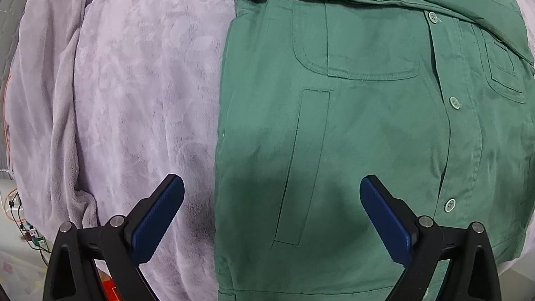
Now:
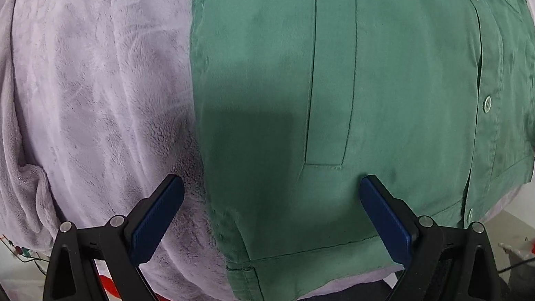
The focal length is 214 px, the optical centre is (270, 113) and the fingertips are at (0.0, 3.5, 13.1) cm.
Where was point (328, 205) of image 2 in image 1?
[291, 268]
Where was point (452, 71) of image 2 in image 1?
[408, 184]
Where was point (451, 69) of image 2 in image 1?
[407, 182]
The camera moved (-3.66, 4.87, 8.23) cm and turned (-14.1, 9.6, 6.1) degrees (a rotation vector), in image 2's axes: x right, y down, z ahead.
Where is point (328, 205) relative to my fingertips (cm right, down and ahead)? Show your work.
In image 1: (291, 268)
Lens distortion: too large to triangulate
Depth ≈ 13.4 cm
Right of the camera ≈ 4.0 cm
Down from the camera ≈ 6.4 cm
From the fingertips = (right, down, depth) - fingertips = (4.0, 6.4, 13.4) - (0.0, 3.5, 13.1) = (4.0, 2.9, 0.3) cm
Between the fingers? no
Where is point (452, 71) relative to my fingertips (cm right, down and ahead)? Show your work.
In image 1: (408, 184)
Lens distortion: too large to triangulate
Depth ≈ 13.7 cm
Right of the camera ≈ 16.3 cm
Down from the camera ≈ -3.8 cm
From the fingertips = (right, down, depth) - fingertips = (16.3, -3.8, 13.7) - (0.0, 3.5, 13.1) = (16.3, -7.3, 0.6) cm
Between the fingers? no
